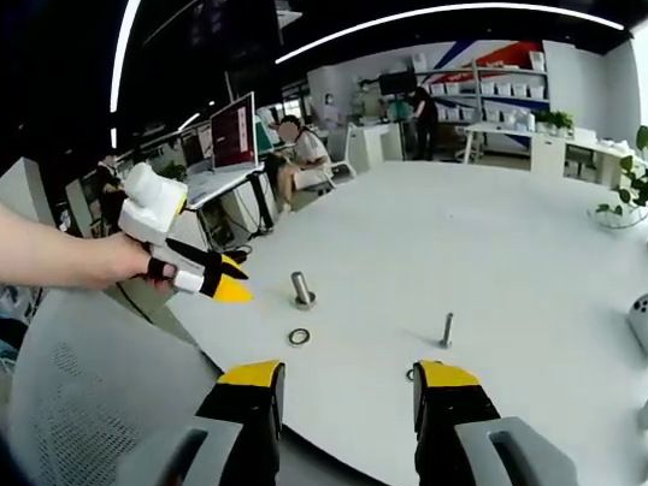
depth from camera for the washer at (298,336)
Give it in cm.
36.5 cm

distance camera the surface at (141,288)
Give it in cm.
227.5 cm

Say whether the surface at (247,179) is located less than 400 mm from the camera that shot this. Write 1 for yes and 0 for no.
0

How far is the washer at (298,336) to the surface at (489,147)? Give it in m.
5.628 m

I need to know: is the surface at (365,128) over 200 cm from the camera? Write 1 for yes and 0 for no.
1

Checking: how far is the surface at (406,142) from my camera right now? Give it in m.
4.269 m

